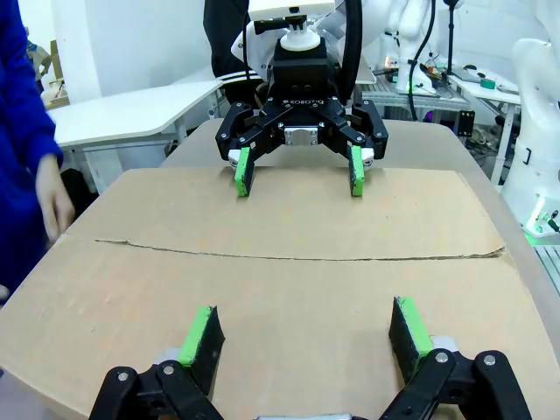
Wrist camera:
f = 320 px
| pixel (72,248) distance to camera | 8.1 inches |
| spatial distance pixel (93,144) to pixel (64,268) | 31.9 inches |
| pixel (418,75) depth from viewpoint | 57.1 inches |
